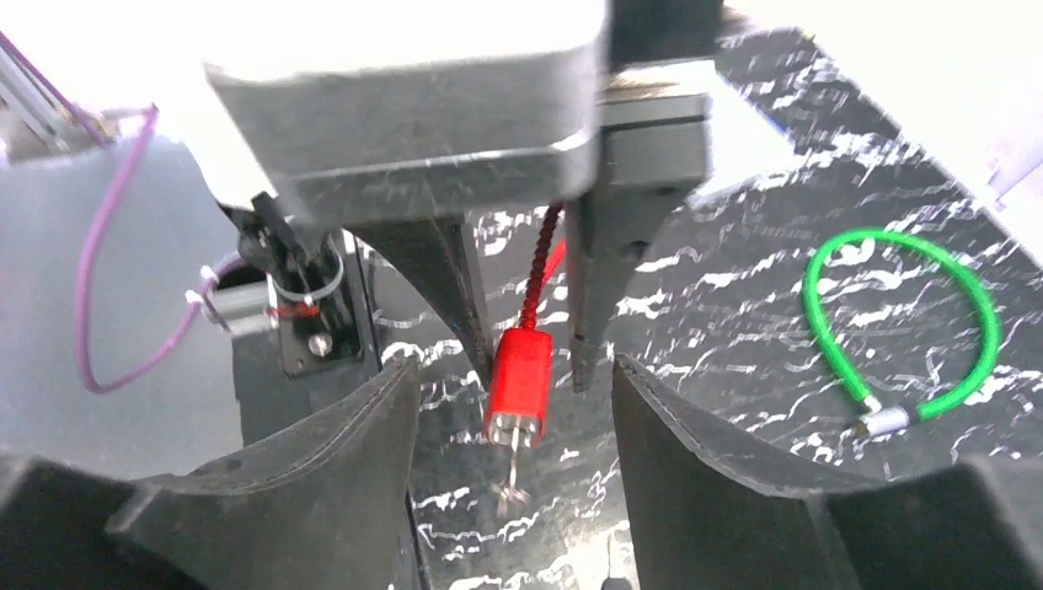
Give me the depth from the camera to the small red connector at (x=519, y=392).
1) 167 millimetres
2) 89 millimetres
1
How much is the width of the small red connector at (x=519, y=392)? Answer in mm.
18 millimetres
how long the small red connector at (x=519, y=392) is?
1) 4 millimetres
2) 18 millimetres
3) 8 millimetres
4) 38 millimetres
4
